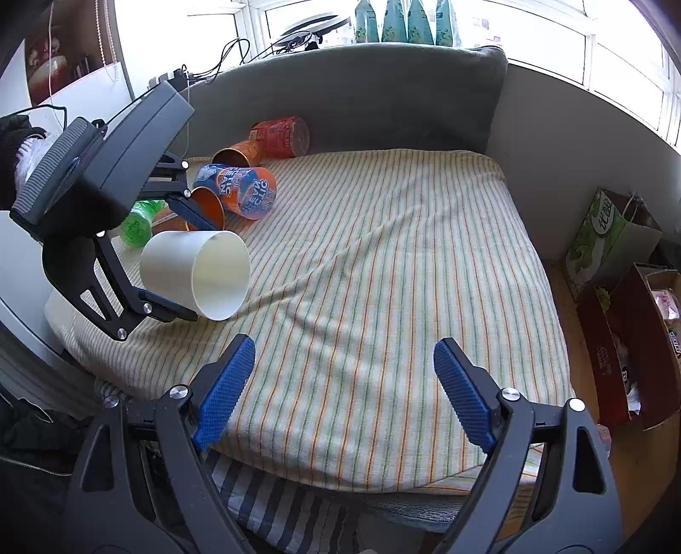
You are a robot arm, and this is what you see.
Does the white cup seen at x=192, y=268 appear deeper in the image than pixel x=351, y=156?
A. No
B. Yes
A

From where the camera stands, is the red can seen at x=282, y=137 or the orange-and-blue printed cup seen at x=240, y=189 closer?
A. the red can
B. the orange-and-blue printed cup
B

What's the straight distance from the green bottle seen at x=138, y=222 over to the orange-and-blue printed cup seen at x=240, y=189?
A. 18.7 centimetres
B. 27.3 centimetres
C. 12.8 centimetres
A

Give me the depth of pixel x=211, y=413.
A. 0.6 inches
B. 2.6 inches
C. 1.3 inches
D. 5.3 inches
B

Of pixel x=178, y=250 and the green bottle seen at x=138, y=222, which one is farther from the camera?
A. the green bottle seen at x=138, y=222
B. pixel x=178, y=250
A

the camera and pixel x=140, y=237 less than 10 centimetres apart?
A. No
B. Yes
A

